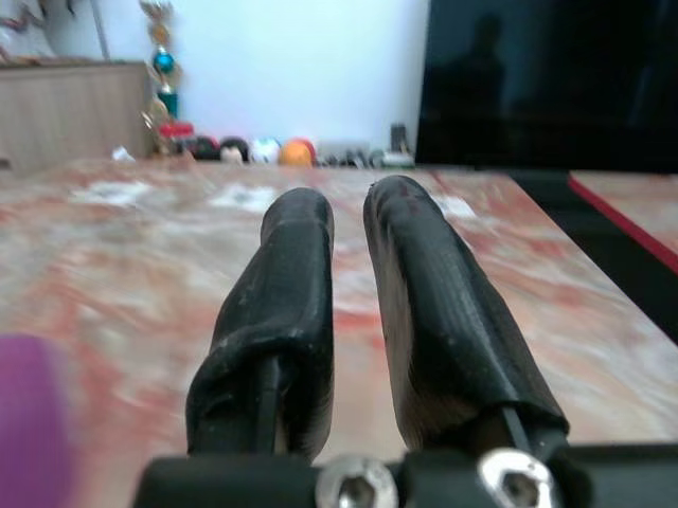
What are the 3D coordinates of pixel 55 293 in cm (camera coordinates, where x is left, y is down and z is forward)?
(25.4, 3.9, 37.7)

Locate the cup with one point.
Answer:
[32,424]

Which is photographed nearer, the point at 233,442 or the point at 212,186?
the point at 233,442

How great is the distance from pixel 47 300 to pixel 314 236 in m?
0.386

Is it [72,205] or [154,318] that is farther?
[72,205]

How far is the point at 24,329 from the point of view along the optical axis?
1.080 feet

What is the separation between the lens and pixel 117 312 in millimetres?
350

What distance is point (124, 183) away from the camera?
2.349 ft

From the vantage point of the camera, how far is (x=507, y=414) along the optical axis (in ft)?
0.217

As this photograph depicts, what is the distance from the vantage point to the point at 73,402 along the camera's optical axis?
258 mm

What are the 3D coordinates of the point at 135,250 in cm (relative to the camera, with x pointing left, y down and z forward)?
(22.3, 0.0, 46.1)

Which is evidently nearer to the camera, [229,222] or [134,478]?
[134,478]

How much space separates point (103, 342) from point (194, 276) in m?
0.107

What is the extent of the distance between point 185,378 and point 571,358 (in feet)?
0.902

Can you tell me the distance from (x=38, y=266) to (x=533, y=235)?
552 mm

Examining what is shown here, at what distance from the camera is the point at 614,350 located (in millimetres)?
318

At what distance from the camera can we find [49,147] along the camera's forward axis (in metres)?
0.964

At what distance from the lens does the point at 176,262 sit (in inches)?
16.98
